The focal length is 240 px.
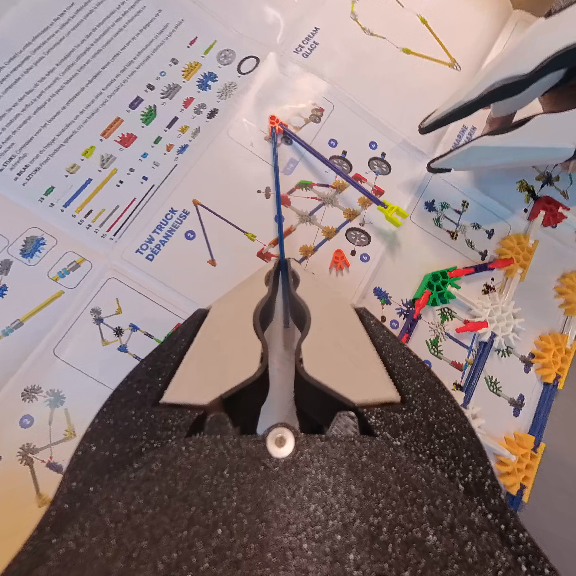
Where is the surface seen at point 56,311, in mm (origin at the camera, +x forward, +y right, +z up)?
(139, -131, -13)

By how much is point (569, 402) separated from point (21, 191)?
0.383 metres

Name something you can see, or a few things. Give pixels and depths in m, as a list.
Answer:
- orange connector (275, 123): 0.174 m
- thin blue rod (278, 192): 0.166 m
- yellow-green clip (392, 213): 0.172 m
- instruction sheet (129, 223): 0.153 m

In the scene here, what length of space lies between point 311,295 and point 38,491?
0.561ft

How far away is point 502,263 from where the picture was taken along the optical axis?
17.6 centimetres

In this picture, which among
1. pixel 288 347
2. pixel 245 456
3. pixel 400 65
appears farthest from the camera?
pixel 400 65

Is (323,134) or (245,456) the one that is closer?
(245,456)

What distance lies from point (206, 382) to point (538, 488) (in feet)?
0.758

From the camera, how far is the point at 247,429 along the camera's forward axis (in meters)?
0.139

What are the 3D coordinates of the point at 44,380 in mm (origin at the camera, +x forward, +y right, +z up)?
(132, -132, -51)

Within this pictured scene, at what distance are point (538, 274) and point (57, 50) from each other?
0.374 m

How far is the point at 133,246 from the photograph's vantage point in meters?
0.151

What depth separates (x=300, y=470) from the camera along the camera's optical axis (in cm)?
4.8

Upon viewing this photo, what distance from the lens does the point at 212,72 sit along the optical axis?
0.583ft

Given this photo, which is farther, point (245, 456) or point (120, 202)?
point (120, 202)

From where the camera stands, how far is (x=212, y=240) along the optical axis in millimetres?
158

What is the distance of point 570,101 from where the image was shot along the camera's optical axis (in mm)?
157

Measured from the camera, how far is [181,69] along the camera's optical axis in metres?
0.174
